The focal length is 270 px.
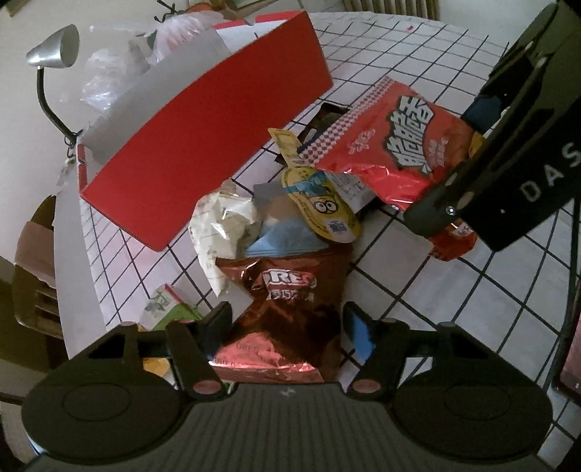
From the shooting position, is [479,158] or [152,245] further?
[152,245]

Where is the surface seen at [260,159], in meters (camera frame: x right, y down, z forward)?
(-0.028, -0.085, 0.271)

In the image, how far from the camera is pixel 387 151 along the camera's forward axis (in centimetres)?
12.7

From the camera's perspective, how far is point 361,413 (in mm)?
50

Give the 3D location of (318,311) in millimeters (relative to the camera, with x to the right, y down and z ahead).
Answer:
(17, 37, 140)

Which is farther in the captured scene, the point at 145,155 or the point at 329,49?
the point at 329,49

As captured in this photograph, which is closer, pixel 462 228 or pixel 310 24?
pixel 462 228

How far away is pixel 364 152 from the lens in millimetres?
129

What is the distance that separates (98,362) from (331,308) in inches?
4.69

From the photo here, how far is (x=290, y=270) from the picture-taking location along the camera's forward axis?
5.68 inches

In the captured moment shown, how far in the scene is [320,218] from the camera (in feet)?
0.57

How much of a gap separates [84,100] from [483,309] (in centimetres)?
87.4

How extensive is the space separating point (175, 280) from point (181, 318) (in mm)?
57

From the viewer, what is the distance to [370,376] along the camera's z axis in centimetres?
6.3

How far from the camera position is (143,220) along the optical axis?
8.94 inches

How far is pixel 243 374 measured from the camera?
0.419 ft

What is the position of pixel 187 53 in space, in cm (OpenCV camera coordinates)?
(-15.4, -29.2, 32.8)

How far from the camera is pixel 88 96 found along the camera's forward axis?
0.50m

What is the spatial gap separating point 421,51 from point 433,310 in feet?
1.16

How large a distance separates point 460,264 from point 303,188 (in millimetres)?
118

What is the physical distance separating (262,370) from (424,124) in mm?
162

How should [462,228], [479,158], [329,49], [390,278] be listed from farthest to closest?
[329,49]
[390,278]
[462,228]
[479,158]

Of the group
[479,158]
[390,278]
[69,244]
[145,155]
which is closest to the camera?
[479,158]
